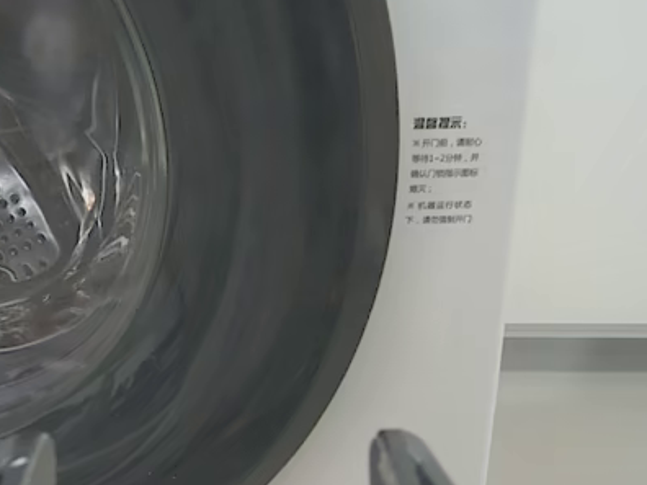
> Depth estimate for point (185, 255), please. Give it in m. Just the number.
0.384
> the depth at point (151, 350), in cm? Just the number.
39.4
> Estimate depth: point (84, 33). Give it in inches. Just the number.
14.9
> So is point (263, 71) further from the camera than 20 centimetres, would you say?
Yes.
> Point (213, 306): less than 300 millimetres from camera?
No.
